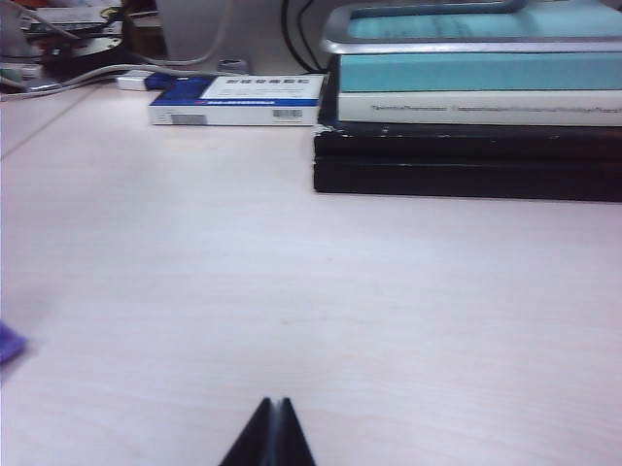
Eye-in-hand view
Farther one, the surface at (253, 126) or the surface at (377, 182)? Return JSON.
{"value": "surface at (253, 126)"}
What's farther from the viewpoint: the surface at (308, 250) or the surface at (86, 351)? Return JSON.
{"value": "surface at (308, 250)"}
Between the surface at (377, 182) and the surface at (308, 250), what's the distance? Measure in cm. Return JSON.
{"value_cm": 9.0}
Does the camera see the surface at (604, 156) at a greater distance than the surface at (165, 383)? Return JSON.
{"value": true}
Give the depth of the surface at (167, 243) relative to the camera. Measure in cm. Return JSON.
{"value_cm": 32.6}
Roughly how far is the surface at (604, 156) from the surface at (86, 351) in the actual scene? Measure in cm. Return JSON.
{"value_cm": 37.7}
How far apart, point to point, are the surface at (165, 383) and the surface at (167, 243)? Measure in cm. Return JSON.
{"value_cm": 12.1}
